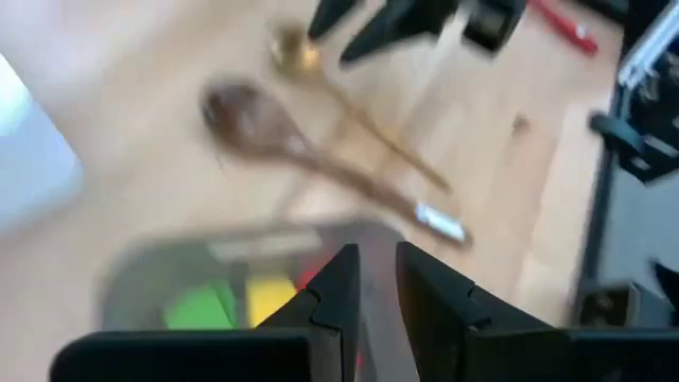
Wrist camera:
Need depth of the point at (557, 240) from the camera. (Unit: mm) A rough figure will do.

291 mm

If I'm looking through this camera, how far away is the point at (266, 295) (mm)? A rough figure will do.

221 mm

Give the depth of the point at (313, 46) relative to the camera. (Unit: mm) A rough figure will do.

310 mm

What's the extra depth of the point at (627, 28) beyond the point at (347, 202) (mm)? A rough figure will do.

187 mm

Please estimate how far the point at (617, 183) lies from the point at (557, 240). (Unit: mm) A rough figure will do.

111 mm

